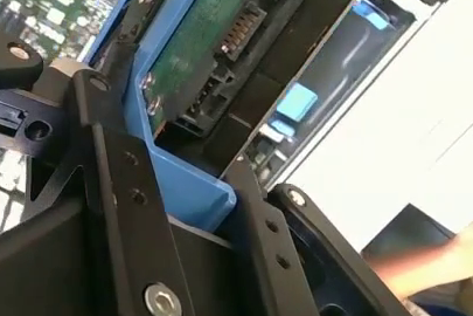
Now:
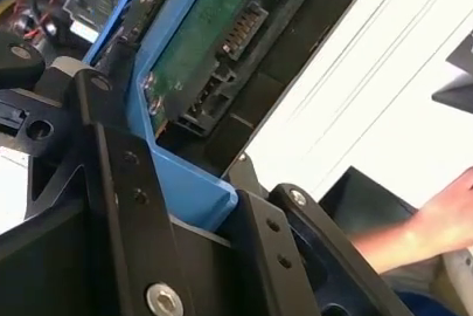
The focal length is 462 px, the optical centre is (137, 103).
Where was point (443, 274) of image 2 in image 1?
[468, 288]
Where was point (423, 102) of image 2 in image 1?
[469, 143]
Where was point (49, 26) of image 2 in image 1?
hidden
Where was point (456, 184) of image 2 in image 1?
out of view
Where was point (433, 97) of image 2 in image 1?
out of view
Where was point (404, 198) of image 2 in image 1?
[444, 224]
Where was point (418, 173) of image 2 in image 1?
[458, 203]
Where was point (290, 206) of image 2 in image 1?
on the gripper
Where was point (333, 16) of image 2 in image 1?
on the gripper
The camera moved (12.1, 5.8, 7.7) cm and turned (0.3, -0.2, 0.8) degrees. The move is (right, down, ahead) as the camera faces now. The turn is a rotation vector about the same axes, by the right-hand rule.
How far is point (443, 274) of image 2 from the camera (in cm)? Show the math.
In image 1: (468, 288)
Lens distortion: small
Corrected for the turn = (468, 288) rotated by (-0.3, 0.2, -0.8) degrees = (474, 287)
Shift in x = 474 − 443 = 31 px
Pixels from centre = 474 − 137 = 337 px
Depth = (focal length × move right − pixels from centre × move ahead) ÷ shift = (462 × 12.1 − 337 × 7.7) ÷ 31 = (5590.2 − 2594.9) ÷ 31 = 2995.3 ÷ 31 = 96.6 cm
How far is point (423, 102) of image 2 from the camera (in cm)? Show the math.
In image 1: (469, 143)
Lens distortion: small
Corrected for the turn = (469, 143) rotated by (-0.3, 0.2, -0.8) degrees = (472, 141)
Shift in x = 472 − 423 = 49 px
Pixels from centre = 472 − 137 = 335 px
Depth = (focal length × move right − pixels from centre × move ahead) ÷ shift = (462 × 12.1 − 335 × 7.7) ÷ 49 = (5590.2 − 2579.5) ÷ 49 = 3010.7 ÷ 49 = 61.4 cm
